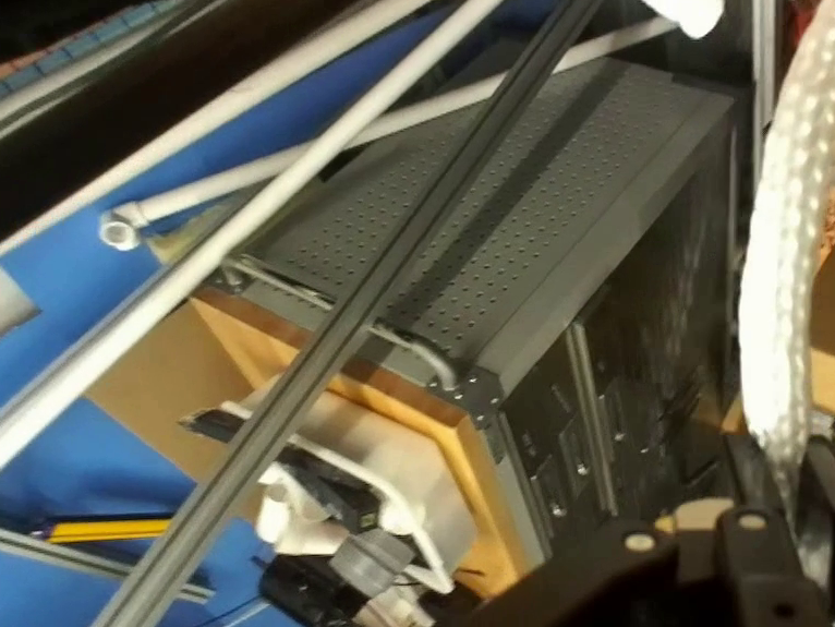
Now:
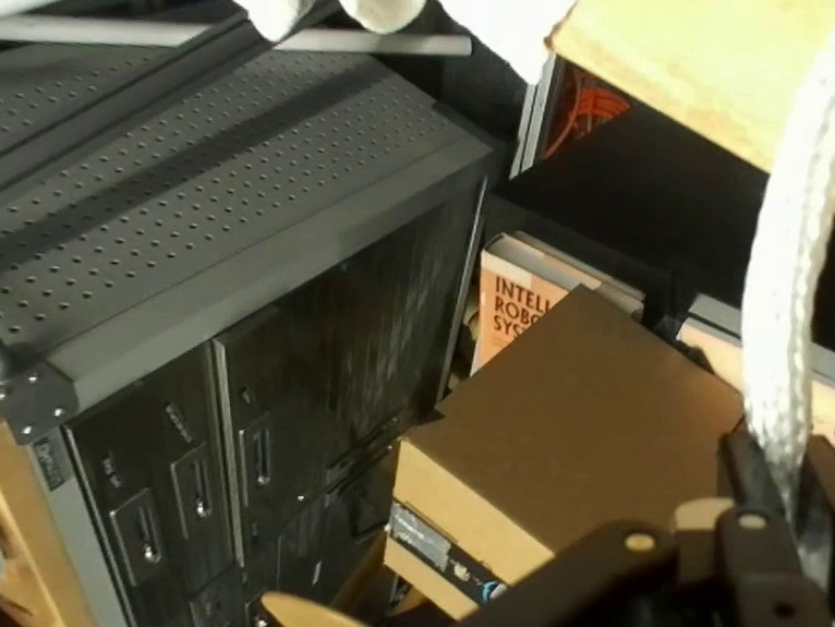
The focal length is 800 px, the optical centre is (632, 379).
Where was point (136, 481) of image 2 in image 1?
[543, 450]
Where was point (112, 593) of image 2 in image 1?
[538, 546]
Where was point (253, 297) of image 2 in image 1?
[591, 281]
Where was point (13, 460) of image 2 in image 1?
[475, 443]
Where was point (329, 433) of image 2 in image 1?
[656, 390]
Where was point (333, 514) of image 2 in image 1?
[666, 464]
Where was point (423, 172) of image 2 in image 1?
[683, 140]
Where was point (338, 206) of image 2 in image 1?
[628, 190]
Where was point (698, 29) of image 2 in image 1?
out of view
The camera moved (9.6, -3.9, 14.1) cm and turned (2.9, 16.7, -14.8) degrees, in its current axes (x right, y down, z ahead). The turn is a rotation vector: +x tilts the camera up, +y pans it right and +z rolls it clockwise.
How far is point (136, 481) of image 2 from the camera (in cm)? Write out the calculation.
Match in image 1: (543, 450)
Lens distortion: small
With the camera's turn undone = (543, 450) rotated by (-2.9, -16.7, 14.8) degrees = (270, 439)
Disparity in x = 270 − 136 = 134 px
Pixels from centre = 270 − 632 = -362 px
Depth = (focal length × move right − pixels from centre × move ahead) ÷ disparity = (800 × 9.6 − (-362) × 14.1) ÷ 134 = (7680 − (-5104.2)) ÷ 134 = 12784.2 ÷ 134 = 95.4 cm
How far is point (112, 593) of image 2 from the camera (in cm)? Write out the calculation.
Match in image 1: (538, 546)
Lens distortion: small
With the camera's turn undone = (538, 546) rotated by (-2.9, -16.7, 14.8) degrees = (235, 541)
Disparity in x = 235 − 112 = 123 px
Pixels from centre = 235 − 632 = -397 px
Depth = (focal length × move right − pixels from centre × move ahead) ÷ disparity = (800 × 9.6 − (-397) × 14.1) ÷ 123 = (7680 − (-5597.7)) ÷ 123 = 13277.7 ÷ 123 = 107.9 cm
